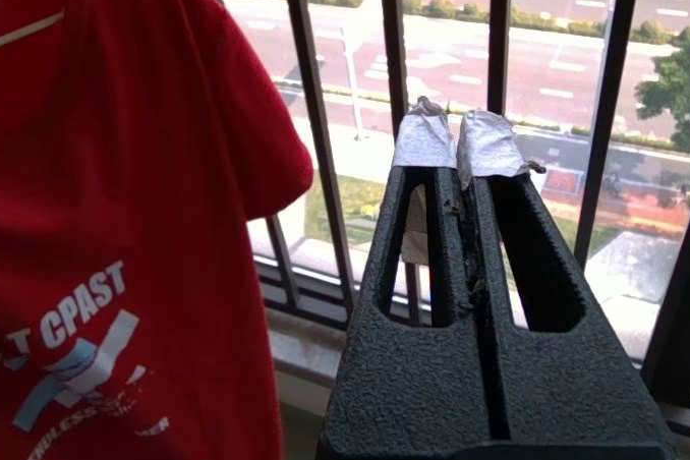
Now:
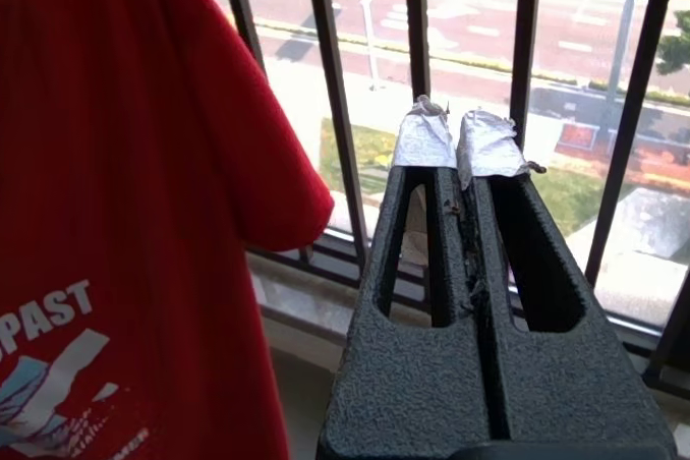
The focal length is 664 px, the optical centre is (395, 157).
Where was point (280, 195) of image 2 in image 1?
moved
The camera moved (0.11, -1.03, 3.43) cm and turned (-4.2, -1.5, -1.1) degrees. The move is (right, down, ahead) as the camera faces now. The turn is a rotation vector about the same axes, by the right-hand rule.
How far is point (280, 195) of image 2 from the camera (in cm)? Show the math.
Match in image 1: it moved, so can't triangulate
Depth by eye ~ 42.5 cm
